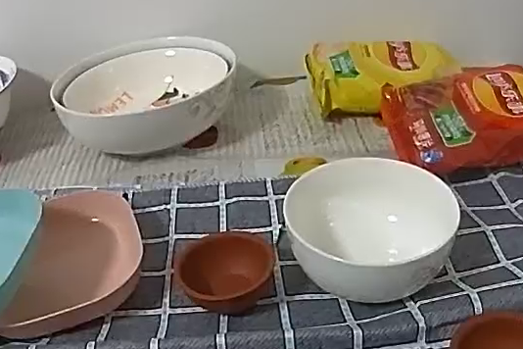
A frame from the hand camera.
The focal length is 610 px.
From the viewpoint of someone looking out from the camera, is the white bowl @ (372, 227) on their right or left?
right
If I push the pink plate @ (83, 267) from its left side, will it move away from the centre or toward the centre of the photo?
toward the centre
If this photo were cut into a left photo and a right photo, which one, right or left, would the white bowl @ (372, 227) mostly be missing from?
left
